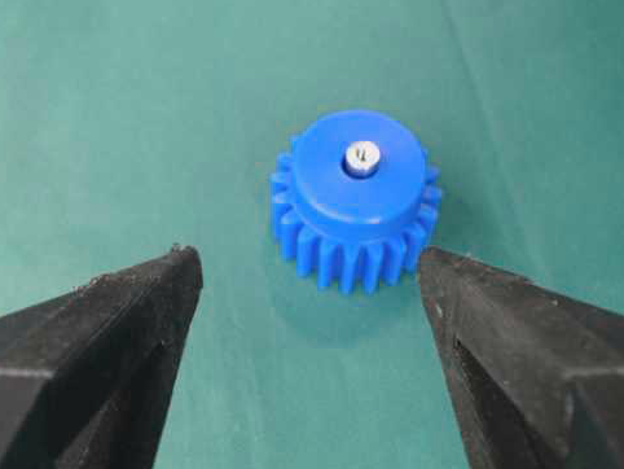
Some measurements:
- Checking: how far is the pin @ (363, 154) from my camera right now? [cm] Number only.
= 30.1
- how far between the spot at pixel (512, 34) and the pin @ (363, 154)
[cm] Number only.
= 13.8
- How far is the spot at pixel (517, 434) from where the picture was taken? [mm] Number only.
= 121
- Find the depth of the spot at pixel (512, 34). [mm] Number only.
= 396
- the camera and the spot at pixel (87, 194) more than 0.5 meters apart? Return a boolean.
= false
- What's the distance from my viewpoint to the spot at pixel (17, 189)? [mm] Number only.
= 345
